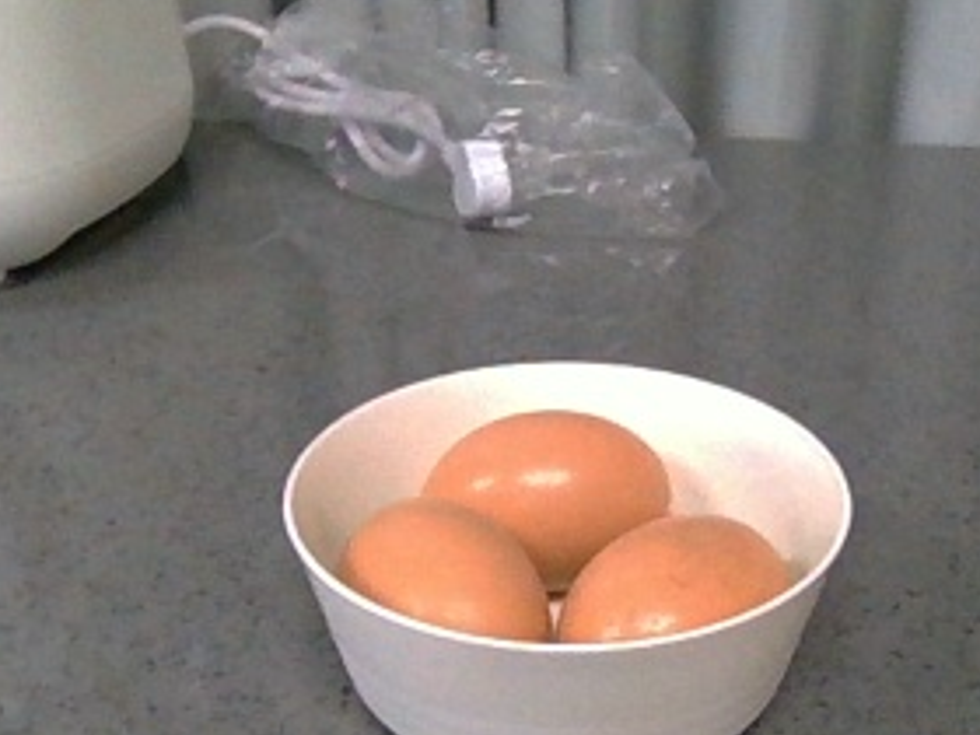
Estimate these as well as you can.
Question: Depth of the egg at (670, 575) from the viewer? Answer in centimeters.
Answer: 27 centimeters

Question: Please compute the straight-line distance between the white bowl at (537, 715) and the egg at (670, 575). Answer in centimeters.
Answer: 4 centimeters

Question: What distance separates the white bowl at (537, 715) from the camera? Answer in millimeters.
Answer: 260 millimeters

